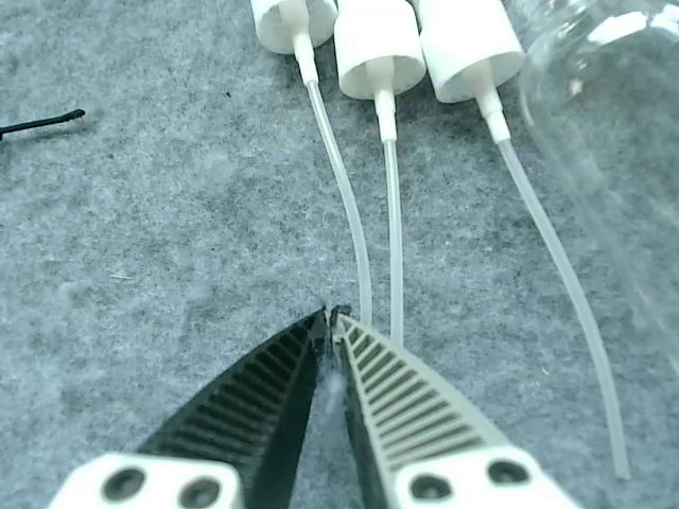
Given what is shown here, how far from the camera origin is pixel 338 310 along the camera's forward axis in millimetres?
136

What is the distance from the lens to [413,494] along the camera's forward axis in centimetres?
7.1

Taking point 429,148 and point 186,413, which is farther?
point 429,148

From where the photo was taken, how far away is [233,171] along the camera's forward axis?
145 mm

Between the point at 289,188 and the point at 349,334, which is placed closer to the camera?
the point at 349,334

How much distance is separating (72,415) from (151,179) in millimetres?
78

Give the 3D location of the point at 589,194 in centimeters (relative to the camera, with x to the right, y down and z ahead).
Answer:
(6.6, -1.5, 12.7)

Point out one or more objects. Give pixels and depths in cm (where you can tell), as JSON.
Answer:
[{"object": "bottle", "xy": [606, 127], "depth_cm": 12.7}, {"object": "black cable tie", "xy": [37, 122]}, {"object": "carpet", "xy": [159, 244], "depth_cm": 14.9}]

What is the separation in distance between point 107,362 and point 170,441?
7.7 cm

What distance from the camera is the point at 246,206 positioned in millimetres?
144

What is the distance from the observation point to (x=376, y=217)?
137 millimetres

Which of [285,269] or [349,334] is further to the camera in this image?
[285,269]

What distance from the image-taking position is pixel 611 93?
0.13 meters

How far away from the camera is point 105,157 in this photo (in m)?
0.15

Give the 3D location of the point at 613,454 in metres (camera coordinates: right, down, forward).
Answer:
(0.070, 0.051, 0.122)

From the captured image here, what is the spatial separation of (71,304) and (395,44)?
4.91 inches

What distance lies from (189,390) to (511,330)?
0.10 meters

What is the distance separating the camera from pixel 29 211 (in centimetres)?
15.8
